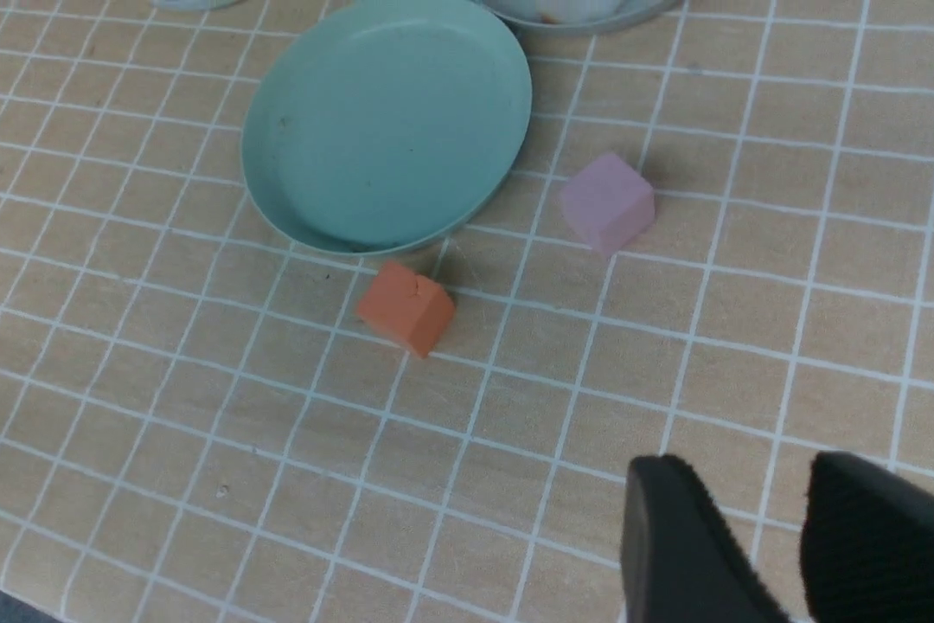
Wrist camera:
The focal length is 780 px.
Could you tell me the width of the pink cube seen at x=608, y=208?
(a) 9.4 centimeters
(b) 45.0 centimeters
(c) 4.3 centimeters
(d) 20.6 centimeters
c
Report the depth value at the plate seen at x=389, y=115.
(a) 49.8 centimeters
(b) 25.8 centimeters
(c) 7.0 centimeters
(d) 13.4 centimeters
a
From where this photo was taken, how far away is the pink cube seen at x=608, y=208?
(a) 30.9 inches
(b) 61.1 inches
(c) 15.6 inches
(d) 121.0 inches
c
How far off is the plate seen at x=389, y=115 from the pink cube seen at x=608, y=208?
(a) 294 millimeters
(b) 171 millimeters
b
